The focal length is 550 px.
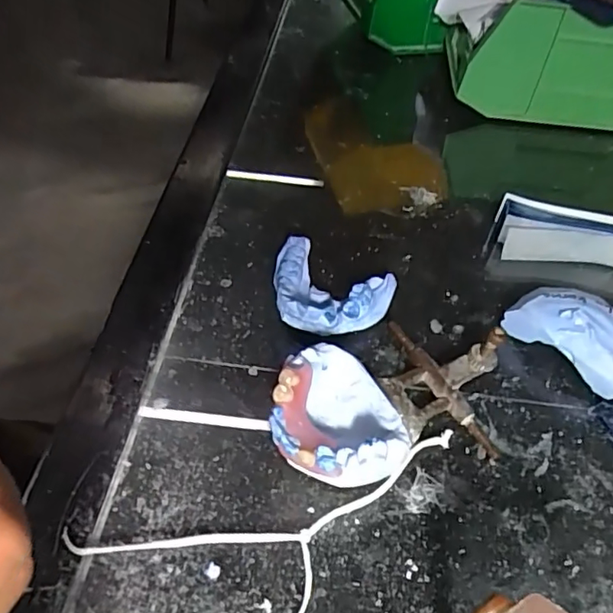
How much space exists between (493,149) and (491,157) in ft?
0.033

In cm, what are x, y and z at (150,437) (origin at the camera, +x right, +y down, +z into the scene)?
(-6.7, 5.7, 24.1)

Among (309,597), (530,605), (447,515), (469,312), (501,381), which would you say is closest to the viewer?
(530,605)

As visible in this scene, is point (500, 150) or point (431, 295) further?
point (500, 150)

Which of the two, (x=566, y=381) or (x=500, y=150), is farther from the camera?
(x=500, y=150)

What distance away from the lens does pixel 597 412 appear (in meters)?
0.250

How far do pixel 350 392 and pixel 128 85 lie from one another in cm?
218.7

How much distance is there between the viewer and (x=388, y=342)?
0.889ft

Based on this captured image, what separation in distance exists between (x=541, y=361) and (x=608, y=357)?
3.2 cm

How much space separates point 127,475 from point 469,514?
14.2 cm

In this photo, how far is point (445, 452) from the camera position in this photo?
23.9 centimetres

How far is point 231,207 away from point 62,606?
0.218m

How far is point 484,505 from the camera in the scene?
22.5 cm

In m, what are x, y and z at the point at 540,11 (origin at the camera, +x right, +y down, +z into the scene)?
(0.152, -0.192, 0.344)

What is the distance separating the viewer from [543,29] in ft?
1.155

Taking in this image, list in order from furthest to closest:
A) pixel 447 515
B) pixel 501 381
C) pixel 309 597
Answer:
pixel 501 381 → pixel 447 515 → pixel 309 597

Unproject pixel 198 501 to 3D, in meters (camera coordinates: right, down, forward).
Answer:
(-0.044, 0.079, 0.225)

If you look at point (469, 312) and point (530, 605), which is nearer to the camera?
point (530, 605)

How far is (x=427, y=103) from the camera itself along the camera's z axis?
49.9 centimetres

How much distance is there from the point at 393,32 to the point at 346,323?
0.306m

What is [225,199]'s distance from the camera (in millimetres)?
337

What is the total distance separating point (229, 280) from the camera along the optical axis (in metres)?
0.298

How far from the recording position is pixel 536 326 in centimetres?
26.0
